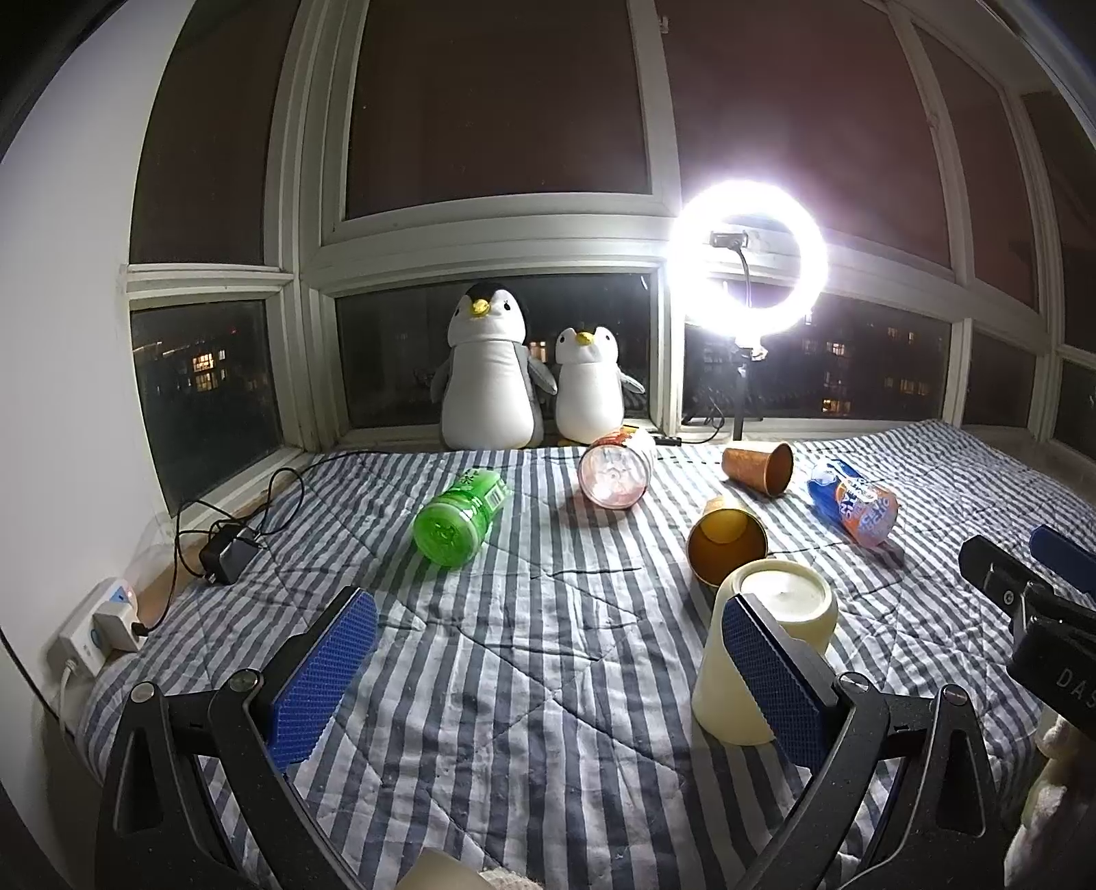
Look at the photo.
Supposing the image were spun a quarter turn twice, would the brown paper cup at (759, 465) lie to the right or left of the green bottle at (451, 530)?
left
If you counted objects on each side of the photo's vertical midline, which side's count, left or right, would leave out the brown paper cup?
left
